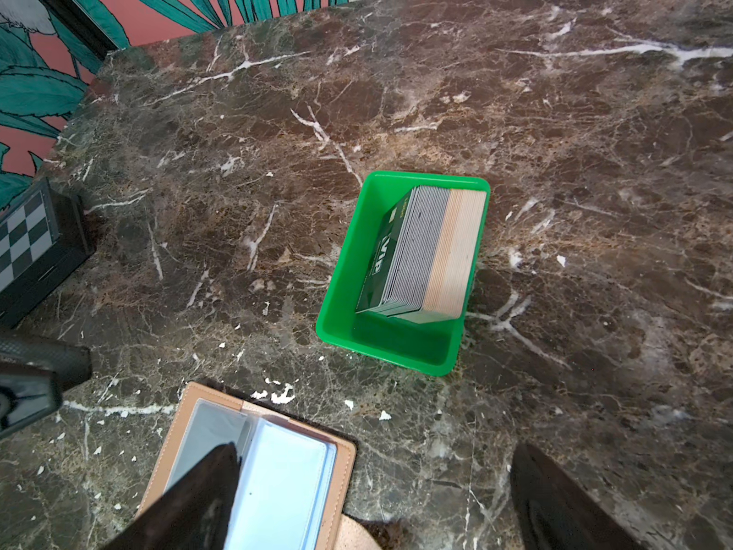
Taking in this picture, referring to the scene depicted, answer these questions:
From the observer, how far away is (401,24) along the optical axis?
0.36 m

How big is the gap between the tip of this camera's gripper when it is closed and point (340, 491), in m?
0.14

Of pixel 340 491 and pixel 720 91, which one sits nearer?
pixel 340 491

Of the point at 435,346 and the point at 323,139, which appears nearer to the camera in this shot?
the point at 435,346

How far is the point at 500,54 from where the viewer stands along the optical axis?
30.4cm

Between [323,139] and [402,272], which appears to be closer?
[402,272]

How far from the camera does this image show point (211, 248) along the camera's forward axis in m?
0.33

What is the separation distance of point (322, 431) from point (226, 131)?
353 mm

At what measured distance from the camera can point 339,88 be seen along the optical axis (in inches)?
14.06

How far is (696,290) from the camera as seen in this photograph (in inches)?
7.41

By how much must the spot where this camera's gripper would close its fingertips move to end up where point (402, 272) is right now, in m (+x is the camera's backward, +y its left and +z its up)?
(-0.111, -0.023, 0.055)

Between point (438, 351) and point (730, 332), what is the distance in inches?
6.66

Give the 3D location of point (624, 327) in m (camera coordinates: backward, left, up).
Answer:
(-0.192, -0.165, -0.031)

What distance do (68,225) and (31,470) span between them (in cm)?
25.3

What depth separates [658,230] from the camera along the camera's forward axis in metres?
0.21

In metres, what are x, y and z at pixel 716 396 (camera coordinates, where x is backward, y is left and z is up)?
(-0.167, -0.197, -0.064)

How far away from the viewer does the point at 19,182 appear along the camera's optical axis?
52.6 cm

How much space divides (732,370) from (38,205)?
669 mm

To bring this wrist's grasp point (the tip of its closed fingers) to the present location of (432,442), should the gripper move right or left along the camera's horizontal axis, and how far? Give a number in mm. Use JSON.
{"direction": "right", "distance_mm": 43}

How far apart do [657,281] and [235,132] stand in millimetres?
432

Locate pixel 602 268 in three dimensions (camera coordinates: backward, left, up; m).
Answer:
(-0.209, -0.162, 0.004)

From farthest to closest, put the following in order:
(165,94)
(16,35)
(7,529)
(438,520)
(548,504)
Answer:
(16,35), (165,94), (7,529), (438,520), (548,504)

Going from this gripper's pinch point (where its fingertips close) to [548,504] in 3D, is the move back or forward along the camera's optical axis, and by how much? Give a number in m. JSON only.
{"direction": "back", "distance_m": 0.022}

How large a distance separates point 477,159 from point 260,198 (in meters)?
0.22

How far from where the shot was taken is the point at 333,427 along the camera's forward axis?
8.81 inches

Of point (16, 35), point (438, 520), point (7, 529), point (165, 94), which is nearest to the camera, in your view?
point (438, 520)

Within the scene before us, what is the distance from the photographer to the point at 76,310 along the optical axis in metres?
0.36
